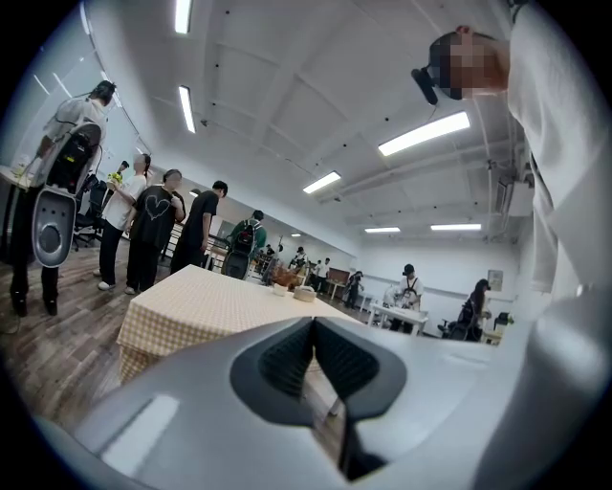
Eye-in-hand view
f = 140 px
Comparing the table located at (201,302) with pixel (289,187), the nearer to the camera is the table located at (201,302).
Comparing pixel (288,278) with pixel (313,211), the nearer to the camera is pixel (288,278).
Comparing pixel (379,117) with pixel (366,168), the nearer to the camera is pixel (379,117).
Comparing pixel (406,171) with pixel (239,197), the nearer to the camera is pixel (406,171).
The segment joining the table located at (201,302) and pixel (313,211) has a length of 4.60 m.
